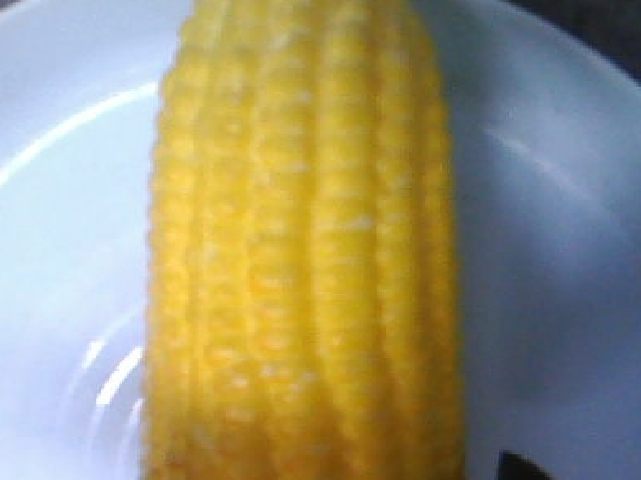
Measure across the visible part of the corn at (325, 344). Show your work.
Actual size ~ 4.2 cm
Opposite edges: (147, 344), (458, 344)
Size in pixels = 458 - 147 = 311 px
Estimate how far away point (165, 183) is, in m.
0.105
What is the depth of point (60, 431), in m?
0.159
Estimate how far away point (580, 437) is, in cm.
14.0
